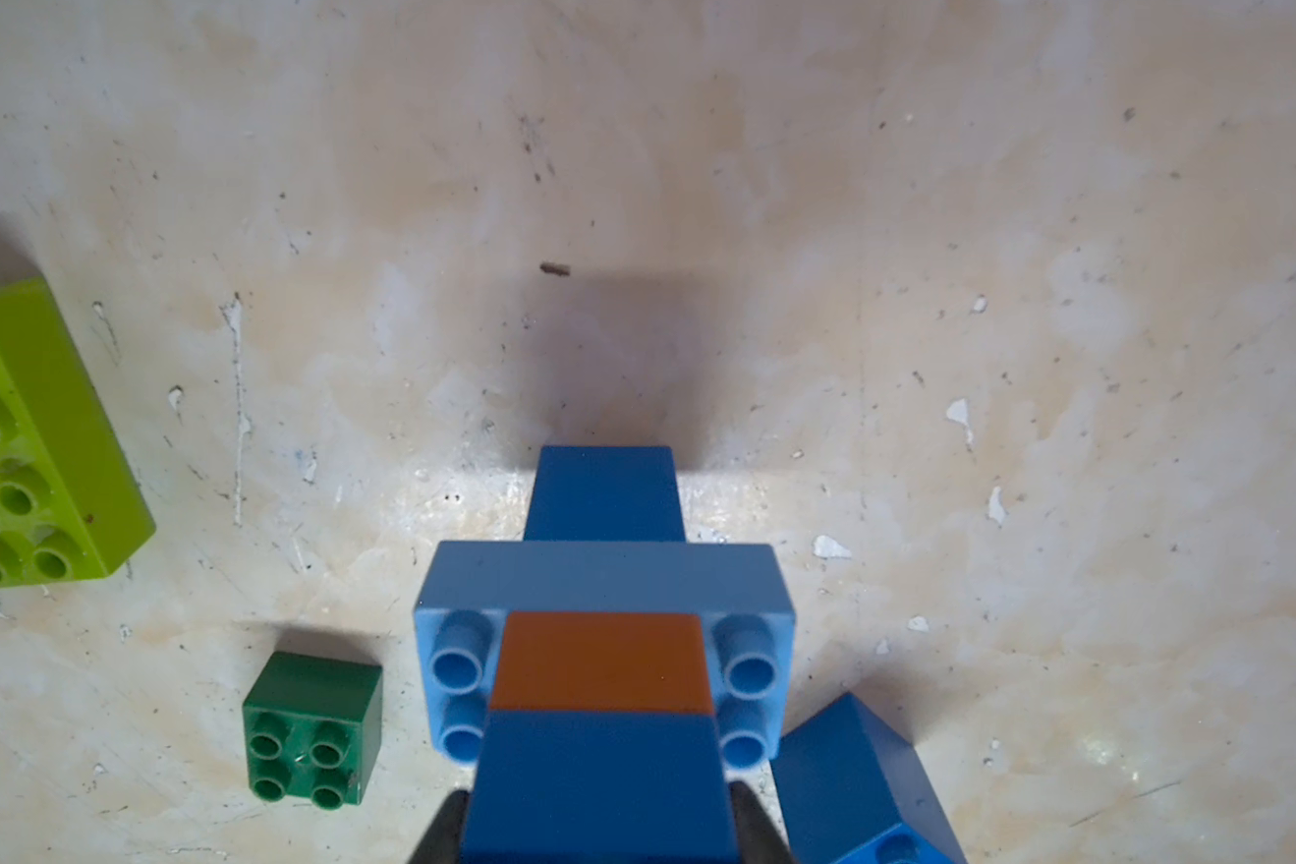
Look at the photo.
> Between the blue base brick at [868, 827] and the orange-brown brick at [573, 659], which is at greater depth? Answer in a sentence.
Of the blue base brick at [868, 827] and the orange-brown brick at [573, 659], the one sitting further away is the blue base brick.
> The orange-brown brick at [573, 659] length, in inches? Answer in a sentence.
The estimated length of the orange-brown brick at [573, 659] is 1.2 inches.
